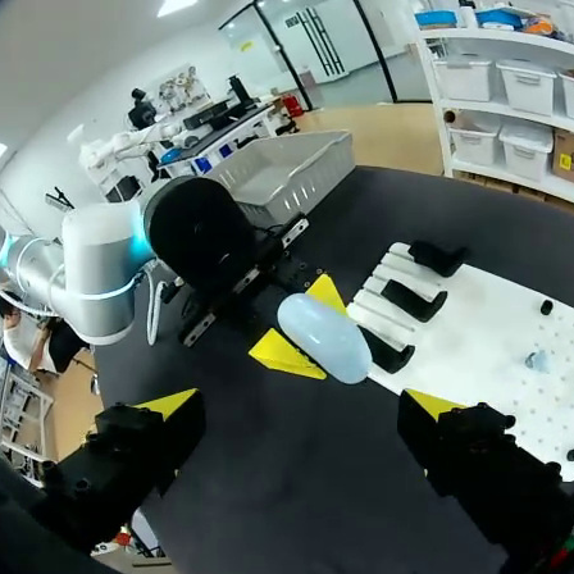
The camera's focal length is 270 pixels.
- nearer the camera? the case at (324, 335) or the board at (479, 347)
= case
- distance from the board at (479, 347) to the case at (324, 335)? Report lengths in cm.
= 17.2
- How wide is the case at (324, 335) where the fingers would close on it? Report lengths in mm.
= 26
